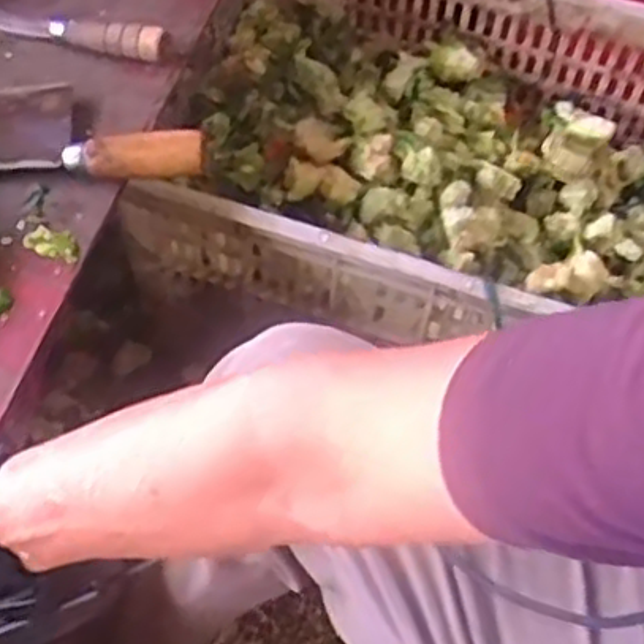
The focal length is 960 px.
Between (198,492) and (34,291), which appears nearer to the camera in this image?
(198,492)

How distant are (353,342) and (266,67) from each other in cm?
46.9

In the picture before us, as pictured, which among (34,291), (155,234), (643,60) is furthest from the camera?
(643,60)

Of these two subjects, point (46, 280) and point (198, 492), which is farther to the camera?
point (46, 280)

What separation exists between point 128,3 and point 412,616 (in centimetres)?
54.2

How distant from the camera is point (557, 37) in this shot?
0.95 metres

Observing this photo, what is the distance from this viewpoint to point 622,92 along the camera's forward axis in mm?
989

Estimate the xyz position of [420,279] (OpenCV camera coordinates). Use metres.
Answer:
(0.077, -0.034, 0.773)

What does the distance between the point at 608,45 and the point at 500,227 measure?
0.21 meters

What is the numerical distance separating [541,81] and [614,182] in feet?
0.41

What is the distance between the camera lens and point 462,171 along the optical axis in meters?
0.92

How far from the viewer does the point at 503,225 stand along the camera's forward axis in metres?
0.92

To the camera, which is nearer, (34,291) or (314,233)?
(34,291)

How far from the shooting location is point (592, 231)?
957 millimetres

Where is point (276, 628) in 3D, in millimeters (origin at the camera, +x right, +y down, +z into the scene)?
(-44, 294, 907)

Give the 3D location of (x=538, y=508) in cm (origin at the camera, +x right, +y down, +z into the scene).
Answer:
(7.0, 6.1, 31.6)

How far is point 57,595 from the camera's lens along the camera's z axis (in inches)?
18.04

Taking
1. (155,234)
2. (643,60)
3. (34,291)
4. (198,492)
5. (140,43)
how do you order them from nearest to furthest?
(198,492), (34,291), (140,43), (155,234), (643,60)

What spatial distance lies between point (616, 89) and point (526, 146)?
11.9cm

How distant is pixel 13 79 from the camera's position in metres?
0.76

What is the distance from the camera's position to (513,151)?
94.4 centimetres

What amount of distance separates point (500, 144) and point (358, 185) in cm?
16.0

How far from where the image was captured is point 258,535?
1.319 feet
